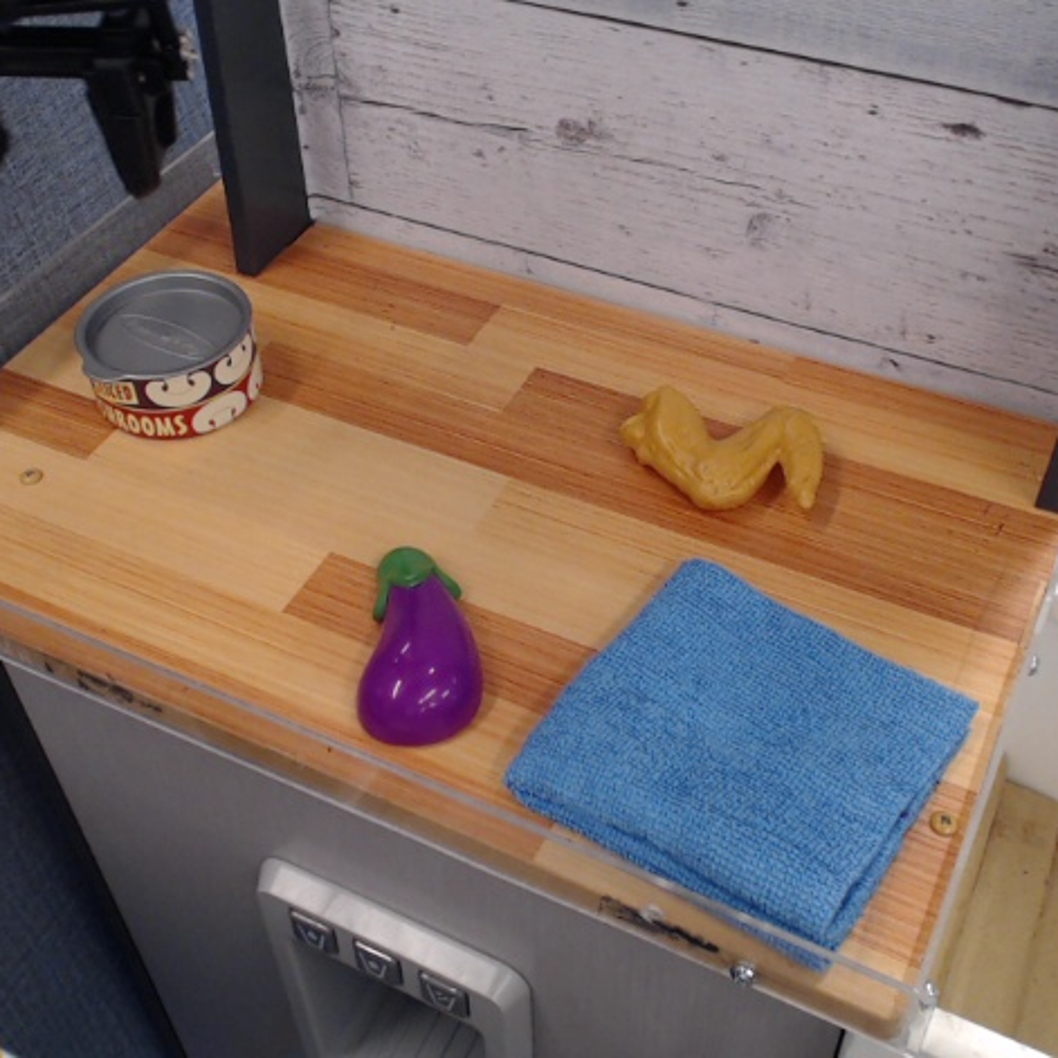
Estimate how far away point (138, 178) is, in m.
0.40
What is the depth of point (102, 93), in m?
0.38
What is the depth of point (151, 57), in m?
0.38
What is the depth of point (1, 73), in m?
0.39
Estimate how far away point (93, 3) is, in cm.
35.9
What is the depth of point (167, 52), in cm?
37.4
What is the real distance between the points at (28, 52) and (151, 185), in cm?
4.9
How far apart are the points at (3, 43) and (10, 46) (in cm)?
0.2
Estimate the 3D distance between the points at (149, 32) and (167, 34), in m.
0.005
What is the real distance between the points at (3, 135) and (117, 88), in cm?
7.7
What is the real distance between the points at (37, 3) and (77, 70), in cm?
2.5
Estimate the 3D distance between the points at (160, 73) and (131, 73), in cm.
1.0
